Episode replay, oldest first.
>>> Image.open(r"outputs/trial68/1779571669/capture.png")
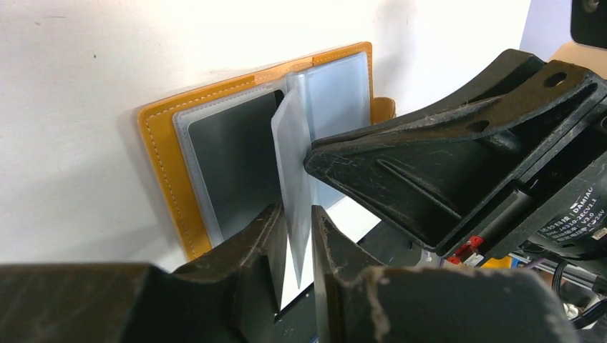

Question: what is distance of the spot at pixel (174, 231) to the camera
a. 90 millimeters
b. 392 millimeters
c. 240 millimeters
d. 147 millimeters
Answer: d

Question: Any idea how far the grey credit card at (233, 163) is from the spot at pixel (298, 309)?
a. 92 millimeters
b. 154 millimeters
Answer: b

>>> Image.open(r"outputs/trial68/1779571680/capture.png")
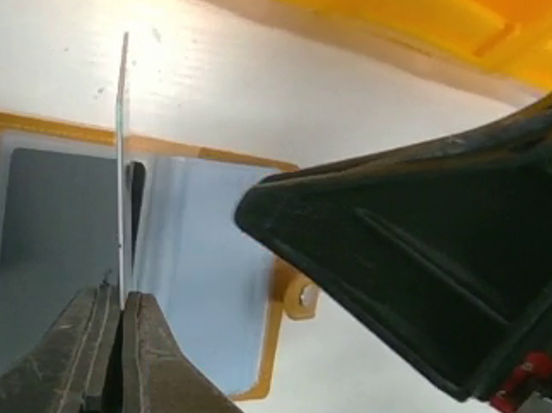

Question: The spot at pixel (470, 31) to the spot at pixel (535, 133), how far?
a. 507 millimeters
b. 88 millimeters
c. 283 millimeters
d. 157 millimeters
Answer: d

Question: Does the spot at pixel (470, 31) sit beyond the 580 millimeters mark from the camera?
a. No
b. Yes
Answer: a

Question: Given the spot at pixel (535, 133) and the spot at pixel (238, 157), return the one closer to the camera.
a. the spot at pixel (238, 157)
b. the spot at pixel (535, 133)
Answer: b

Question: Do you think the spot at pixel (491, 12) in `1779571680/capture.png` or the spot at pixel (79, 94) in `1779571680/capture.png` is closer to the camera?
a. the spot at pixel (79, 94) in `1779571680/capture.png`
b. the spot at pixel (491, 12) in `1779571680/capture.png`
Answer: a

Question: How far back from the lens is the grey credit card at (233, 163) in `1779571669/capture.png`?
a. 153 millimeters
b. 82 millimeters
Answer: a

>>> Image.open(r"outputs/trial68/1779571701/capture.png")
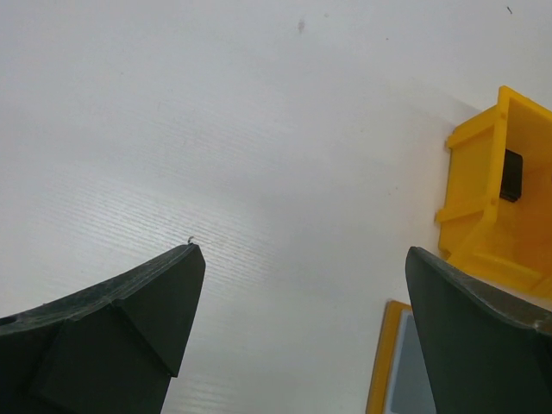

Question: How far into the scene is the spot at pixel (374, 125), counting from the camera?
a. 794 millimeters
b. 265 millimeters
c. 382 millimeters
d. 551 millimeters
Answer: c

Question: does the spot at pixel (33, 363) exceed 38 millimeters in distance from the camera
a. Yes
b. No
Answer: a

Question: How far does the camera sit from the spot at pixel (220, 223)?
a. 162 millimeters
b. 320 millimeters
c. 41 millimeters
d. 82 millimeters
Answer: b

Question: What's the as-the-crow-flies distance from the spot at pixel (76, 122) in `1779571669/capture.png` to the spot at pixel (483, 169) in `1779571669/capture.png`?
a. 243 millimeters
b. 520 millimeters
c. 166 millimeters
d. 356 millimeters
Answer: c

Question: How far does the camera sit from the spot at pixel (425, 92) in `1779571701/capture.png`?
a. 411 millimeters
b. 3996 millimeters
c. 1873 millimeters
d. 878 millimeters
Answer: a

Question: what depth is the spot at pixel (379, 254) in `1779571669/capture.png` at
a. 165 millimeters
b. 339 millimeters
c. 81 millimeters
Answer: b

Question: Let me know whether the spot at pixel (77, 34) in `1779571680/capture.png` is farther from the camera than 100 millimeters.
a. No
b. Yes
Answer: b

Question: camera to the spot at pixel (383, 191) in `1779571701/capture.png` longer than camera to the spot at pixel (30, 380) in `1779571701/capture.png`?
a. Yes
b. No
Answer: a

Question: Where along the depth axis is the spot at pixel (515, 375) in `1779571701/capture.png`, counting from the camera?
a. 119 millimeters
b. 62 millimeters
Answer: b

